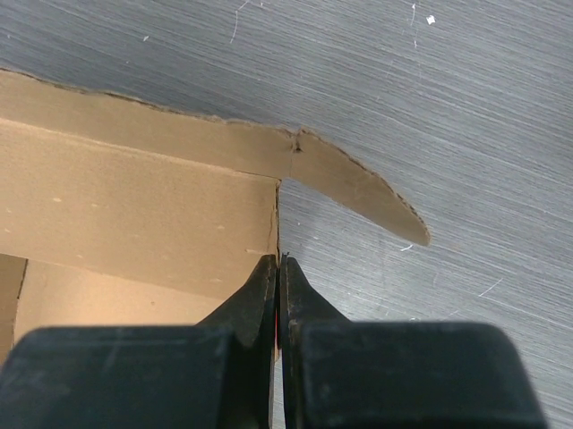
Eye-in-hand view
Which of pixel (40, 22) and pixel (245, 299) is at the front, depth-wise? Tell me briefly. Going with pixel (245, 299).
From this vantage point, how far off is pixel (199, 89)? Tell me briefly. About 0.329 meters from the camera.
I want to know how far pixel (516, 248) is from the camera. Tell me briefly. Roughly 0.338 meters from the viewpoint.
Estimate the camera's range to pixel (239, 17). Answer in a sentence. It's roughly 0.320 meters from the lens.
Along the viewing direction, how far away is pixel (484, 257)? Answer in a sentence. The camera is 0.340 meters from pixel (484, 257).
